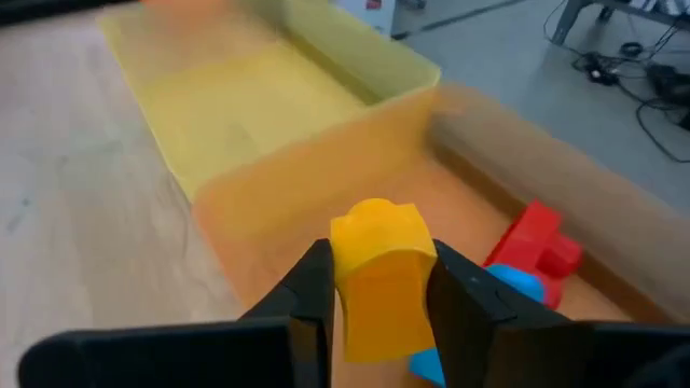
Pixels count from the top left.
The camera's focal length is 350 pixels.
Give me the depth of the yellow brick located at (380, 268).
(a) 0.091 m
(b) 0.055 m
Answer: a
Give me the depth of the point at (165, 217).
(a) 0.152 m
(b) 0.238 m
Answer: b
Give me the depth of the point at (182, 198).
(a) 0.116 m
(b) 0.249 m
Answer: b
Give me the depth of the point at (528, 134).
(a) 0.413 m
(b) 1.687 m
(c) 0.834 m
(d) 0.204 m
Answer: d
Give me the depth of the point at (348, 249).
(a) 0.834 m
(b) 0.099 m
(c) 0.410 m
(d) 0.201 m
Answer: b
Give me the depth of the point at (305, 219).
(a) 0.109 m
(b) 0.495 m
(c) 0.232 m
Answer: c
